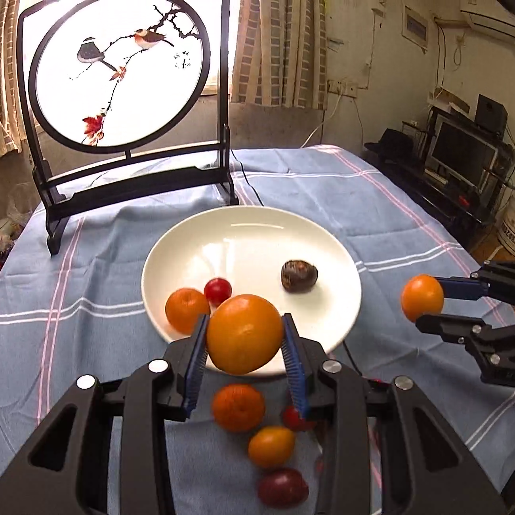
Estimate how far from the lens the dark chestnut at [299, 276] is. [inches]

10.7 in

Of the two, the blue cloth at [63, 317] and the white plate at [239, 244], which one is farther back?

the white plate

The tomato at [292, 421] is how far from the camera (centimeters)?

16.7 cm

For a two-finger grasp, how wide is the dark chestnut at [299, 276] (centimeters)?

4.3 cm

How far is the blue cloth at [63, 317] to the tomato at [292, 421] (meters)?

0.284 m

